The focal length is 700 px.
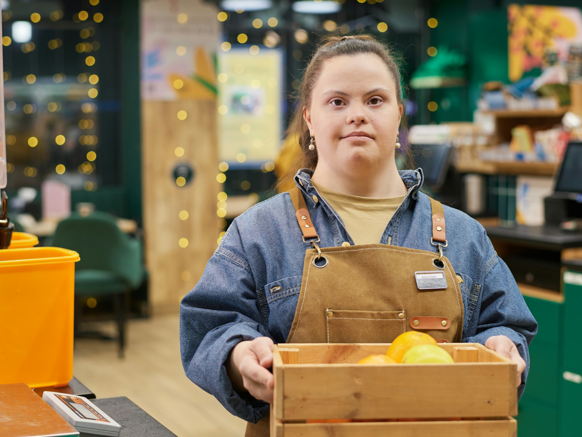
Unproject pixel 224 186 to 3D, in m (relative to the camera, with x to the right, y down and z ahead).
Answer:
(-0.65, -0.31, 6.89)

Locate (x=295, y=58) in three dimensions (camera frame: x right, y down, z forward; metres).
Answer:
(0.04, -1.61, 7.09)

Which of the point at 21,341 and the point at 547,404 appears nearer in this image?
the point at 21,341

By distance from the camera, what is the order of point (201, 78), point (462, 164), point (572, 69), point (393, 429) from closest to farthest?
point (393, 429), point (572, 69), point (462, 164), point (201, 78)

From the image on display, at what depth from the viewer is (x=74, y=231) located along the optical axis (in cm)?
497

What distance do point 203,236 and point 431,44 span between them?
3.13 metres

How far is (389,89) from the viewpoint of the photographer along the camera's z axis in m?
1.44

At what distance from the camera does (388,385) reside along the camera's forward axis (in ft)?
3.42

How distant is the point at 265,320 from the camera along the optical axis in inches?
56.5

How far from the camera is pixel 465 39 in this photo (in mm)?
6714

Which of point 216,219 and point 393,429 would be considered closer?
point 393,429

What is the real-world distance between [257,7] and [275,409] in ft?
19.5

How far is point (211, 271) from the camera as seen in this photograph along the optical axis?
1381 mm

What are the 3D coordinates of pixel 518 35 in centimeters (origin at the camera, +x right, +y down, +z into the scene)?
(178, -143, 549)

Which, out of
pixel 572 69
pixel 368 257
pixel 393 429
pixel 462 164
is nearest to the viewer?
pixel 393 429

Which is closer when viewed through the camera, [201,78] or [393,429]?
[393,429]

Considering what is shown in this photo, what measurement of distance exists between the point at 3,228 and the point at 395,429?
99 cm

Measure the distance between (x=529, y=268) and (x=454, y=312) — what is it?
93.8 inches

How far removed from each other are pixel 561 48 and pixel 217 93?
2933 millimetres

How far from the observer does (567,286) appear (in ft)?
11.0

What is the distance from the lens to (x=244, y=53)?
6.91 m

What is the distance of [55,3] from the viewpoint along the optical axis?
608 centimetres

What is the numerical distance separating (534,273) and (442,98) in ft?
12.9
